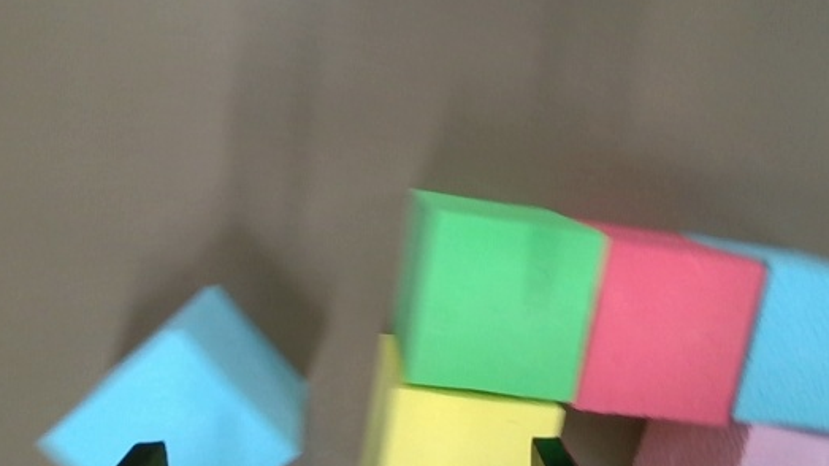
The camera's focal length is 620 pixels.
- Could you check whether the gripper is right or left of the green block seen at (498, 295) in this image?
A) left B) right
- A
- If the robot picked up the red block seen at (671, 324), which horizontal direction would it need to carry it to reach the green block seen at (498, 295)?
A) right B) left
- B
